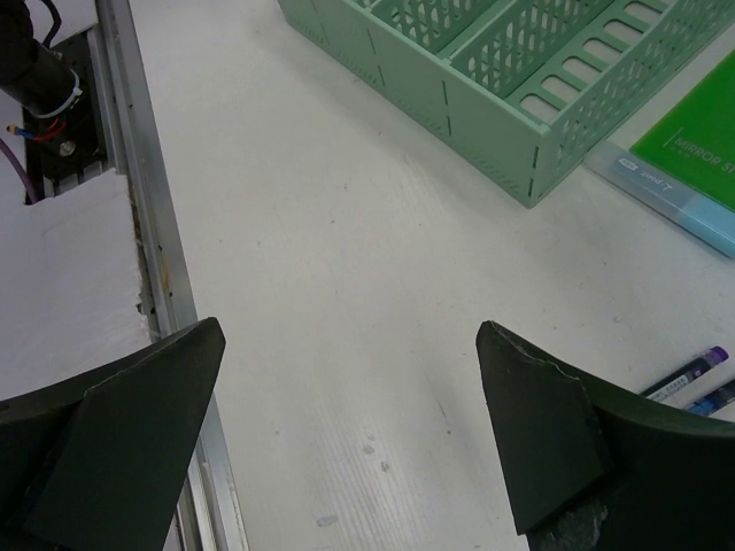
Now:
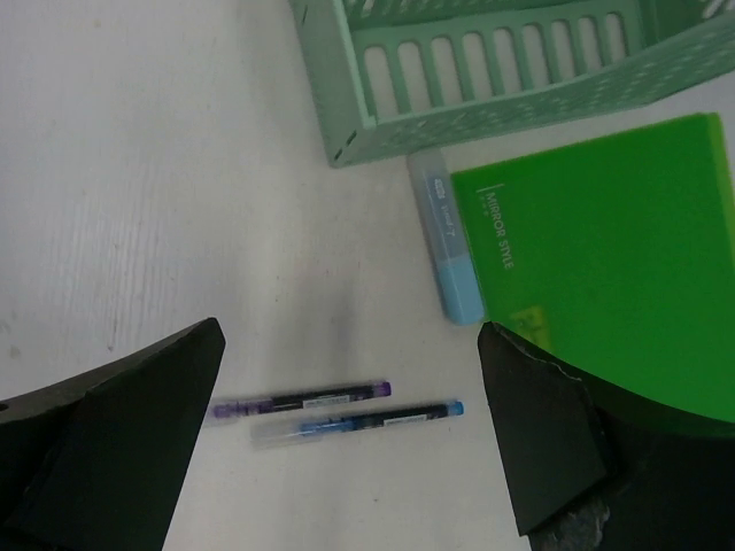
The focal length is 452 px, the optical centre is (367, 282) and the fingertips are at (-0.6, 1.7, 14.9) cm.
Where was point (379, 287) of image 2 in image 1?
[636, 270]
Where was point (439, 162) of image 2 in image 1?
[611, 148]
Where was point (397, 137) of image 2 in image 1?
[567, 139]
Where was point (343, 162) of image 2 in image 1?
[536, 196]
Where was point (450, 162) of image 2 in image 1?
[621, 142]
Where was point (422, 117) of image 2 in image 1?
[577, 104]
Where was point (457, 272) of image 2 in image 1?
[699, 214]
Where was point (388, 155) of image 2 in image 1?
[567, 172]
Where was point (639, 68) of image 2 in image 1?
out of view
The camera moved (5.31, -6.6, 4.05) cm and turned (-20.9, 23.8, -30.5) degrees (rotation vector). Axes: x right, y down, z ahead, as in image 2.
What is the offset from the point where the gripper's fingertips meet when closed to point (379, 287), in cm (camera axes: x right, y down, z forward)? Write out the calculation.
Same point in image 1: (636, 270)
Lens distortion: small
Corrected for the turn = (636, 270) rotated by (20.9, -23.8, 30.5) degrees = (446, 197)
Disparity in y = 197 − 287 = -90 px
Pixels from centre = 197 − 282 = -85 px
Depth = (focal length × move down − pixels from centre × move ahead) / disparity = (452 × (-6.6) − (-85) × 4.05) / (-90) = (-2983.2 − (-344.25)) / (-90) = -2638.95 / (-90) = 29.3 cm
Right of the camera = (x − centre x) × depth / focal length = (379 − 367) × 29.3 / 452 = 0.8 cm
Down from the camera = (y − centre y) × depth / focal length = (287 − 282) × 29.3 / 452 = 0.3 cm
From the fingertips = (right, down, depth) − fingertips = (0.8, 0.3, 29.3) − (-0.6, 1.7, 14.9) = (1.4, -1.4, 14.4) cm
Between the fingers? no
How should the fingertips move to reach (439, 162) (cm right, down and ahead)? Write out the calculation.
Same point in image 1: (611, 148)
Lens distortion: small
Corrected for the turn = (611, 148) rotated by (20.9, -23.8, 30.5) degrees = (499, 86)
Disparity in y = 86 − 162 = -76 px
Pixels from centre = 86 − 282 = -196 px
Depth = (focal length × move down − pixels from centre × move ahead) / disparity = (452 × (-6.6) − (-196) × 4.05) / (-76) = (-2983.2 − (-793.8)) / (-76) = -2189.4 / (-76) = 28.8 cm
Right of the camera = (x − centre x) × depth / focal length = (439 − 367) × 28.8 / 452 = 4.6 cm
Down from the camera = (y − centre y) × depth / focal length = (162 − 282) × 28.8 / 452 = -7.6 cm
From the fingertips = (right, down, depth) − fingertips = (4.6, -7.6, 28.8) − (-0.6, 1.7, 14.9) = (5.2, -9.3, 13.9) cm
Between the fingers? no
